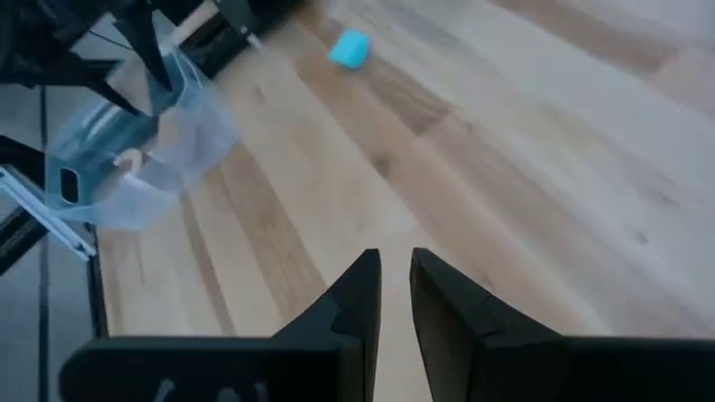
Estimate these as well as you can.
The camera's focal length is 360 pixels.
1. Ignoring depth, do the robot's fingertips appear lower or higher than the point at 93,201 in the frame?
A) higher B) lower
B
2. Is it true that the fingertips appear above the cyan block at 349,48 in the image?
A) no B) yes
A
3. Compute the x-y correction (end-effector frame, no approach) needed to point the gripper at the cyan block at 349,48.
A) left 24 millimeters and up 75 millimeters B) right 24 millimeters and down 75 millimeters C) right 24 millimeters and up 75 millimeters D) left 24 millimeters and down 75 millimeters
A
